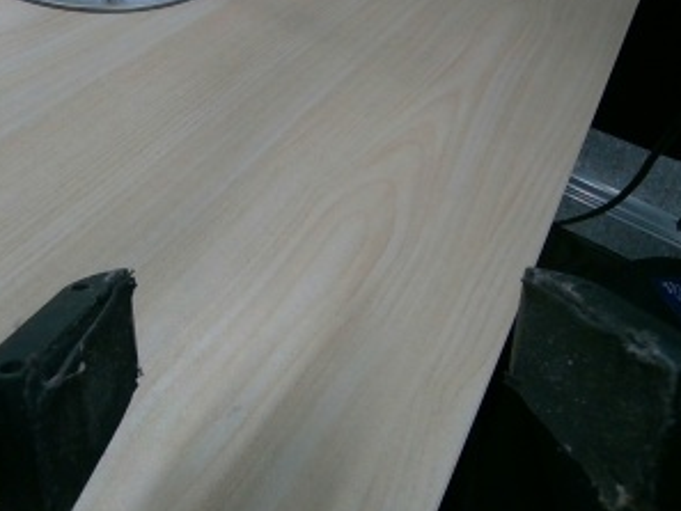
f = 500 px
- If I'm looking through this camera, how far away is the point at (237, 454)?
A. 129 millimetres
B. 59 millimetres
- A
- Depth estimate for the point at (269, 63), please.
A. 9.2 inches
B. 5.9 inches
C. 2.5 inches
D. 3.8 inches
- A
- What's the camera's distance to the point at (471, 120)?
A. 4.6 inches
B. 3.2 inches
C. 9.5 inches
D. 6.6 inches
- C
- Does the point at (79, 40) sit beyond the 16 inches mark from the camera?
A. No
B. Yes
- A
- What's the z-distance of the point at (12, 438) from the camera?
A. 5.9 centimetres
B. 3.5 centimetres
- A
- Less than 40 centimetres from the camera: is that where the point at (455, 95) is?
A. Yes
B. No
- A
